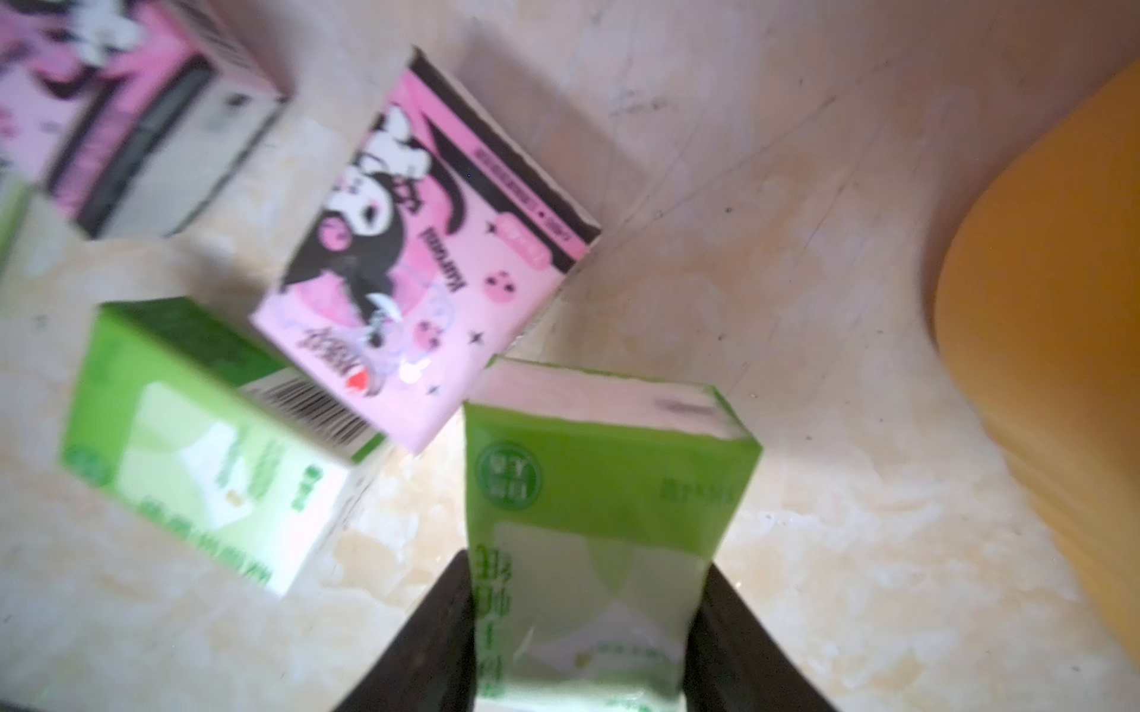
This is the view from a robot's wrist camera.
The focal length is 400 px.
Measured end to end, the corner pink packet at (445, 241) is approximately 3in.
